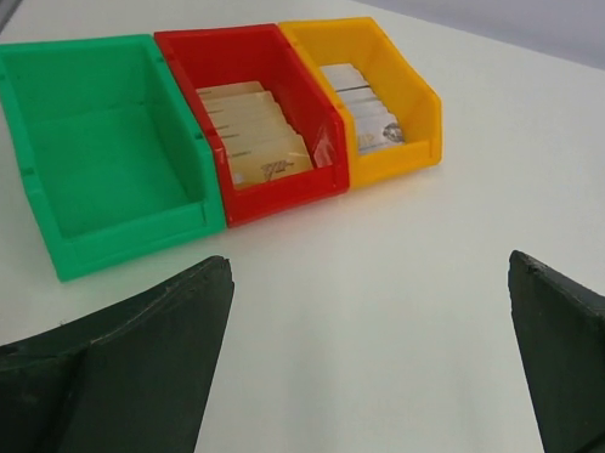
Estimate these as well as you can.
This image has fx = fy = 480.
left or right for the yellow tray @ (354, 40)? Left.
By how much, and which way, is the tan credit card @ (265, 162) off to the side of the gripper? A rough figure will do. 4 inches to the left.
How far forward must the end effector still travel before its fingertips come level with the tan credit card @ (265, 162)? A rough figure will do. 9 inches.
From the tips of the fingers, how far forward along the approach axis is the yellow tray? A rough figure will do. 16 inches.
